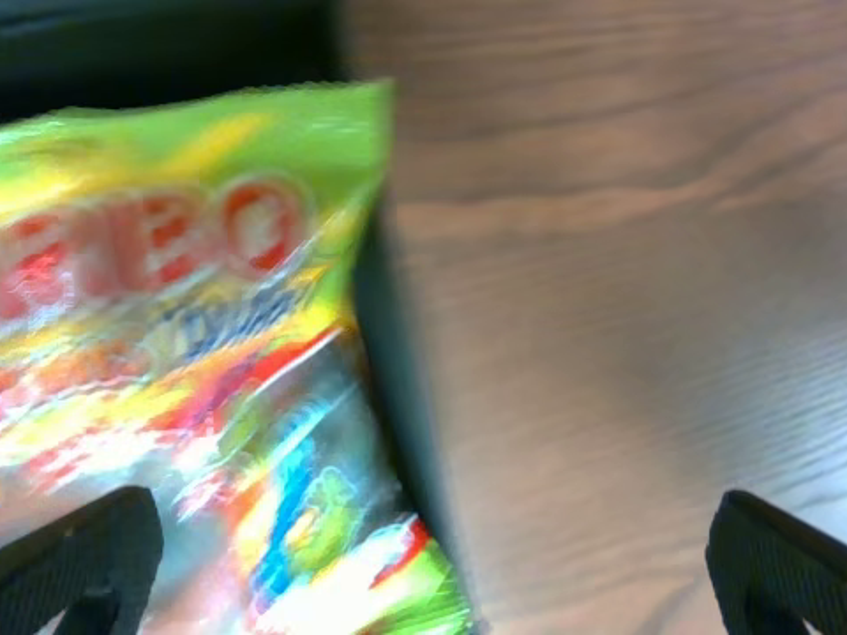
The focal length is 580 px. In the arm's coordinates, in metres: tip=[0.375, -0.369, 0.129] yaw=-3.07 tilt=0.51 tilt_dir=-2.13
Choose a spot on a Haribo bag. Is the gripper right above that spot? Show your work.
Haribo bag: pixel (110, 344)
Spot straight below the gripper: (350, 428)
Offset right in the picture ≈ -0.056 m
Offset up in the picture ≈ 0.026 m
Picture right, in the arm's axes = (cos(yaw), sin(yaw)) = (cos(-3.07), sin(-3.07)) = (-0.997, -0.072)
Picture up, in the arm's axes = (-sin(yaw), cos(yaw)) = (0.072, -0.997)
Move = offset right × picture right + offset up × picture up = -0.056 × (-0.997, -0.072) + 0.026 × (0.072, -0.997) = (0.058, -0.022) m
New position = tip + move = (0.375, -0.369) + (0.058, -0.022) = (0.433, -0.391) m
Distance to move = √(0.058² + (-0.022)²) = 0.062 m
Lined up (within 0.02 m)? 0.062 ≥ 0.02, so no
